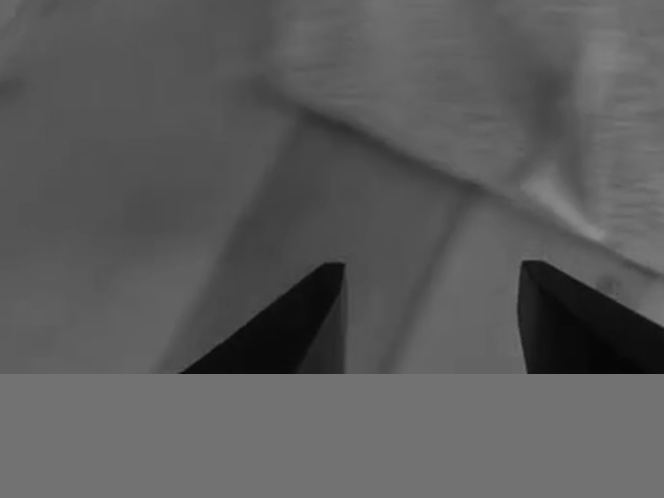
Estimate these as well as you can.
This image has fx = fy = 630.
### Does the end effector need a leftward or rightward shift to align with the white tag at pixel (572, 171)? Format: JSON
{"estimate": "right"}

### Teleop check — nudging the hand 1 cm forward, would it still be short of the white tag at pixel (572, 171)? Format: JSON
{"estimate": true}

